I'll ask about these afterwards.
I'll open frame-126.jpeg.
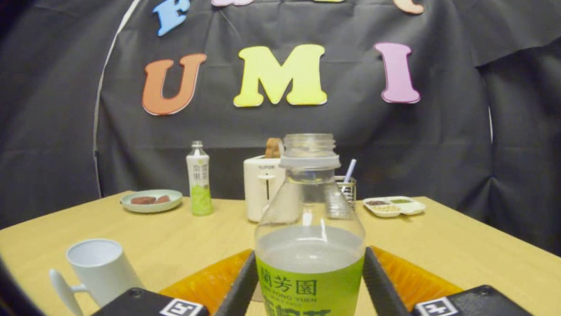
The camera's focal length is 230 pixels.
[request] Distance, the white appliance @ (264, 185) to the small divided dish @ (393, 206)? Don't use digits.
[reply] Thirty-five centimetres.
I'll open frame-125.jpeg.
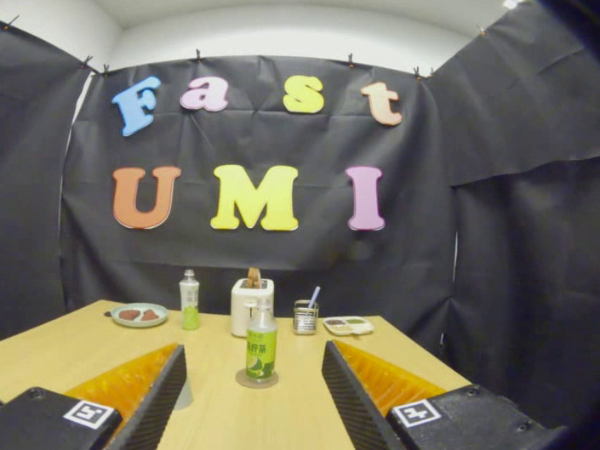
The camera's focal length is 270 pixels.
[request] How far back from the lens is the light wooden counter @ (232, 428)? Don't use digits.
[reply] Thirty-two centimetres.
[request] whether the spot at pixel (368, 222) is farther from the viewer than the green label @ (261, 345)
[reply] Yes.
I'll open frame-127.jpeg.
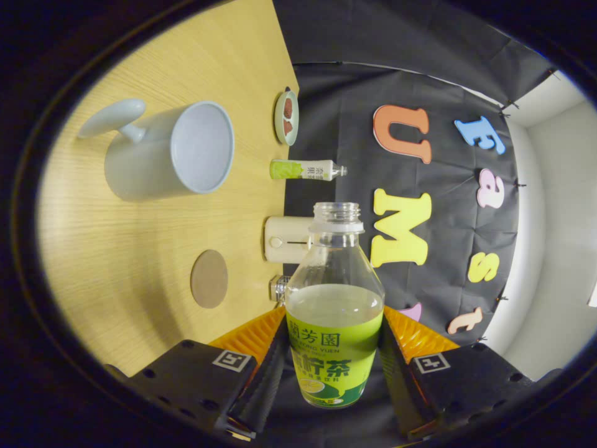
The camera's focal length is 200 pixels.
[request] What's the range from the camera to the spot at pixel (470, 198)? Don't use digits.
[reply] Sixty-five centimetres.
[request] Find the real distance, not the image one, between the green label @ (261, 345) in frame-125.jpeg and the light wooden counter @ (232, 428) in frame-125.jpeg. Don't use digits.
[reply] Twenty-one centimetres.
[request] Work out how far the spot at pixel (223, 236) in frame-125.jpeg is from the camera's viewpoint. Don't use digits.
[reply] One hundred four centimetres.
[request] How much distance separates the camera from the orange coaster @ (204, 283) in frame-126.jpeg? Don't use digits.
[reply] Ten centimetres.
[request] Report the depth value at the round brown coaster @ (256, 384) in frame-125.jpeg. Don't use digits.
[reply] Forty-eight centimetres.
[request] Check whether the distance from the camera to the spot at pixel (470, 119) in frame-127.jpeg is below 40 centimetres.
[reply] No.
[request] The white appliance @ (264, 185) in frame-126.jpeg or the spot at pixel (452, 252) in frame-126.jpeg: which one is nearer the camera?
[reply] The spot at pixel (452, 252) in frame-126.jpeg.
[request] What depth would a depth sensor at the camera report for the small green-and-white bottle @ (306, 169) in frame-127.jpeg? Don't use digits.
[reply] Fifty-two centimetres.
